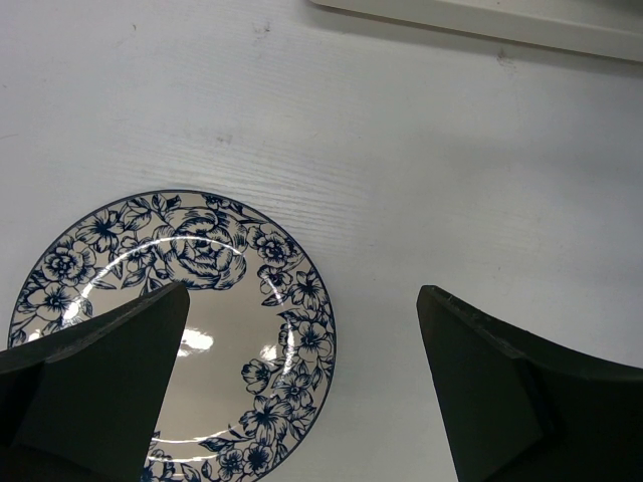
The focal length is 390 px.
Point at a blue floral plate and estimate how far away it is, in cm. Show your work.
Location: (253, 372)
Edges: (80, 221), (299, 442)
Size in the image = √((299 − 80)² + (442 − 221)²) = 311 px
Actual size ≈ 21.2 cm
Depth = focal length × actual size / size in the image = 390 × 21.2 / 311 = 26.6 cm
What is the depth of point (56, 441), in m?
0.072
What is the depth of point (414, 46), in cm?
30.4
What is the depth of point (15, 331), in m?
0.251
